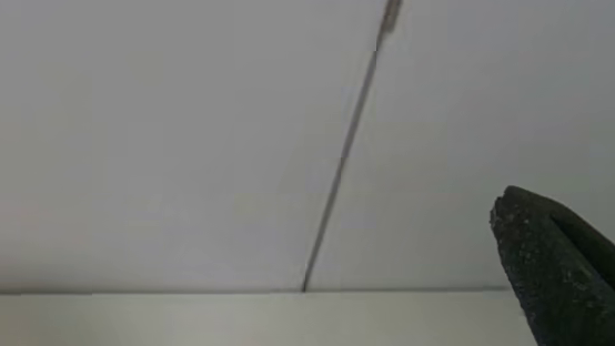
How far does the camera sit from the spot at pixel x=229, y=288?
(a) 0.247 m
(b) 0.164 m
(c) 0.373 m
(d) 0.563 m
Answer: (c) 0.373 m
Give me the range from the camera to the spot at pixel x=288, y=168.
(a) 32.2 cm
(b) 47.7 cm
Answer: (a) 32.2 cm
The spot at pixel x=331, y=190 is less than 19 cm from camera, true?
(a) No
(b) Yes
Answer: (a) No
